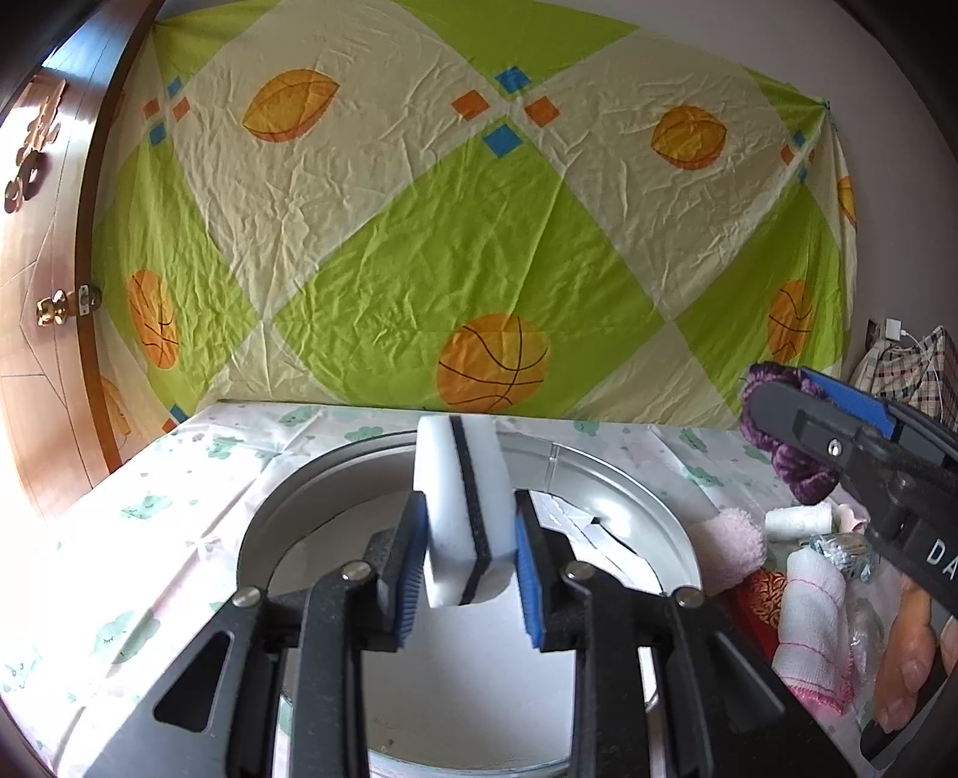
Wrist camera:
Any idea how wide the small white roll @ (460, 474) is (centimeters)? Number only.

2.6

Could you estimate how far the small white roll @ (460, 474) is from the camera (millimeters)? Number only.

114

